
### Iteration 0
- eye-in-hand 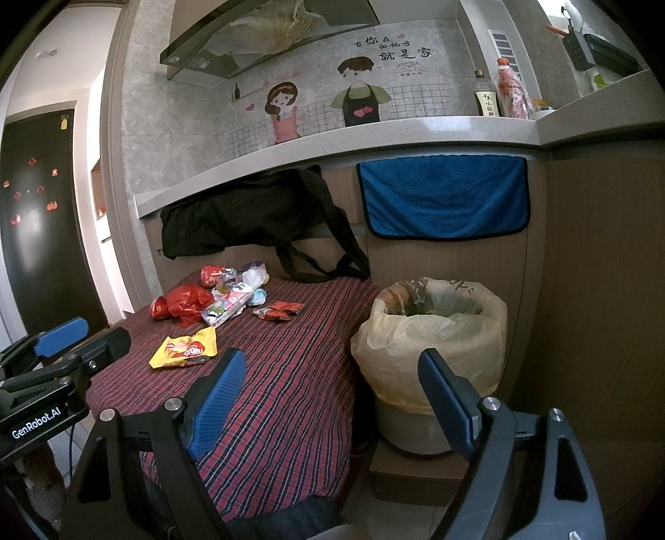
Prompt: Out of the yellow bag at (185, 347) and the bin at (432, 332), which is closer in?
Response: the bin

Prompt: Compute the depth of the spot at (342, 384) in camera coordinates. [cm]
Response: 40.3 cm

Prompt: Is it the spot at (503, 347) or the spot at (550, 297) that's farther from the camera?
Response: the spot at (550, 297)


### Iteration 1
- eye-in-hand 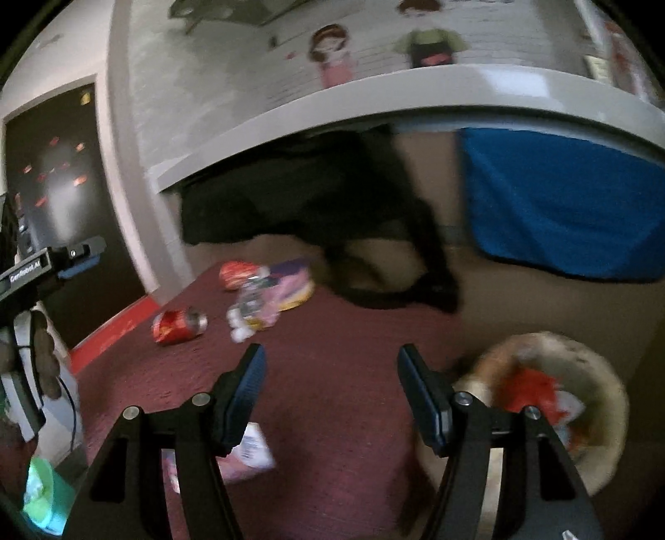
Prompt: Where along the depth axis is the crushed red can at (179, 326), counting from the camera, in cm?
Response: 38.1 cm

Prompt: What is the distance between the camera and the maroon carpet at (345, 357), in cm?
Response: 31.6 cm

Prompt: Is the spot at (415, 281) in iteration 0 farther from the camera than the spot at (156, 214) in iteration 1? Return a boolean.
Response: false


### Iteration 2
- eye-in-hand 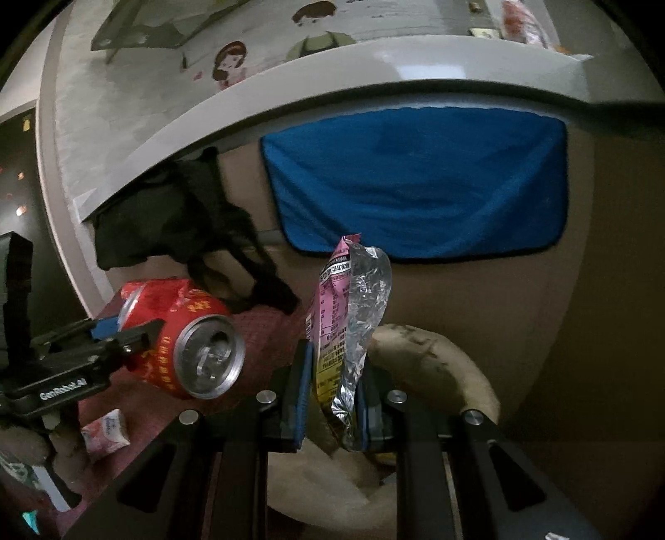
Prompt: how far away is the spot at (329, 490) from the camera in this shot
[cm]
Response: 14.4 cm

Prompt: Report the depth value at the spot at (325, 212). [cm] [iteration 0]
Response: 49.7 cm

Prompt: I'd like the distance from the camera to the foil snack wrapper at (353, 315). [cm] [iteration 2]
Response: 10.6 cm


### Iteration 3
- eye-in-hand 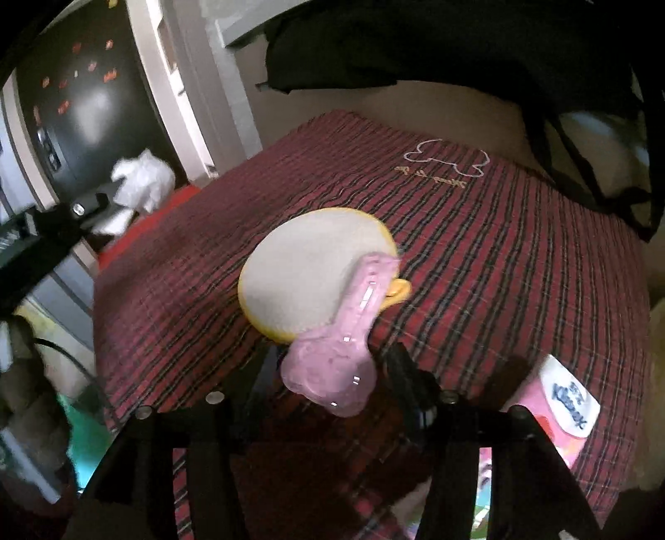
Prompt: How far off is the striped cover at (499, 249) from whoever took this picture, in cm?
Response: 16.9 cm

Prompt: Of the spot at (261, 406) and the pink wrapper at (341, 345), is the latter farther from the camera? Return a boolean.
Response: true

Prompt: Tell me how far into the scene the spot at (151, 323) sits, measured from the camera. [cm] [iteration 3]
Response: 18.3 cm

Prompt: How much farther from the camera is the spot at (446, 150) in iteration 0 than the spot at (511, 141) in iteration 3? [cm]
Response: 18.3 cm

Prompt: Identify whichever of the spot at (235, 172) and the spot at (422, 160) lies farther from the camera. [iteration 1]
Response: the spot at (235, 172)

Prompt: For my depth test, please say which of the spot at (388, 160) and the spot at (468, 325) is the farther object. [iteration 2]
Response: the spot at (468, 325)

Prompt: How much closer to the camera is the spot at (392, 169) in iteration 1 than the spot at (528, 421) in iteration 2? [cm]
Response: 4.0 cm

